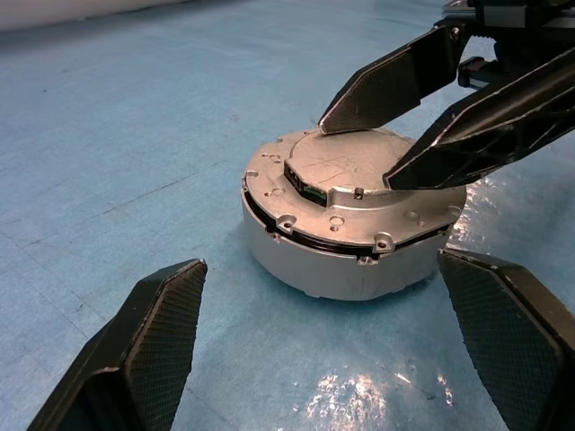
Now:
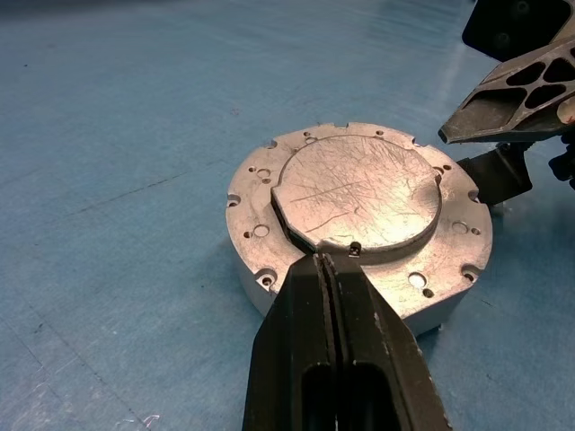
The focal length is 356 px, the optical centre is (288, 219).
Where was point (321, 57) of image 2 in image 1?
[313, 59]
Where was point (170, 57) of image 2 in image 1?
[173, 72]
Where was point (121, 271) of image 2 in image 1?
[144, 259]
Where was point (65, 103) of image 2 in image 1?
[82, 121]
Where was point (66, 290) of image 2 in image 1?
[99, 277]
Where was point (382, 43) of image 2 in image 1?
[372, 42]
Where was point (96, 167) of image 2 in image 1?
[115, 175]
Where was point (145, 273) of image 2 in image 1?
[164, 259]
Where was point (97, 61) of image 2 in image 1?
[107, 81]
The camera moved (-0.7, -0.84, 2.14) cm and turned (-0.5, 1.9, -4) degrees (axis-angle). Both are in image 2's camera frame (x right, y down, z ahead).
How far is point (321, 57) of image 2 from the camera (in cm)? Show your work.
Match in image 1: (313, 59)
Lens distortion: small
Without the rotation = (313, 59) rotated by (0.5, -1.9, 4) degrees = (312, 57)
Shift in x = 312 - 321 = -9 px, too small to triangulate
Depth by eye ~ 36.5 cm
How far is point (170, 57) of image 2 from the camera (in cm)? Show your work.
Match in image 1: (173, 72)
Lens distortion: small
Without the rotation = (173, 72) rotated by (0.5, -1.9, 4) degrees = (170, 59)
Shift in y = 59 - 57 = 2 px, too small to triangulate
Depth by eye ~ 31.6 cm
